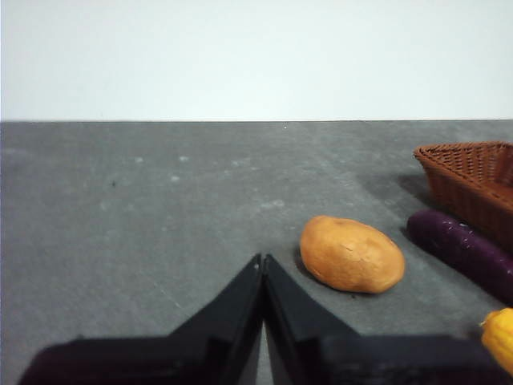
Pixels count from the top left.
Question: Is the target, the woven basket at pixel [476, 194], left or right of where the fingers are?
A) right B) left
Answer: A

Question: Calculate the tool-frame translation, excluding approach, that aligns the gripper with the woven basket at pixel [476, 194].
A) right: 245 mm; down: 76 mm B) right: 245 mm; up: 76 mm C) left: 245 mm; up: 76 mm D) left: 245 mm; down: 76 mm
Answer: A

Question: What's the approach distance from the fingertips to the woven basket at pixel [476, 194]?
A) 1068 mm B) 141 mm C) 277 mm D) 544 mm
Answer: C

